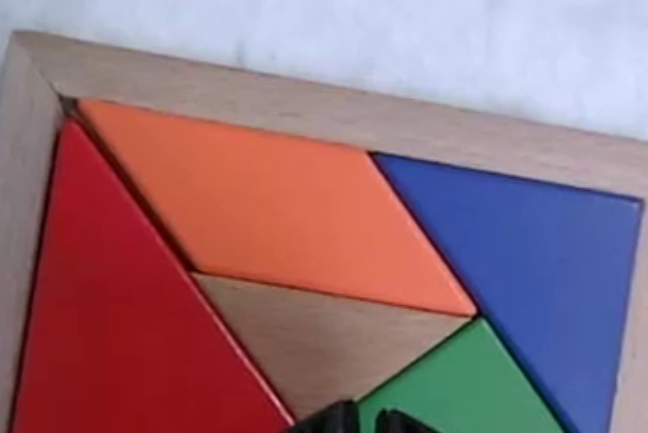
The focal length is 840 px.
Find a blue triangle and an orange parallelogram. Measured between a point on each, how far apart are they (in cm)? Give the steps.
Blue triangle: at (544, 272), depth ~ 14.4 cm
Orange parallelogram: at (266, 207), depth ~ 14.3 cm
Difference in the image plane ~ 4.9 cm
Depth difference = 14.4 - 14.3 = 0.1 cm
Straight-line distance = sqrt(difference in the image plane**2 + depth difference**2) = sqrt(4.9**2 + 0.1**2) = 4.9 cm
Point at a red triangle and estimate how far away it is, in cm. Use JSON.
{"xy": [110, 394], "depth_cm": 14.3}
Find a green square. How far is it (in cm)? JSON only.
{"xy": [479, 420], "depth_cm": 14.3}
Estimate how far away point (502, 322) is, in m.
0.14
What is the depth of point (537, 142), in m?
0.14
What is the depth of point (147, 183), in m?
0.14
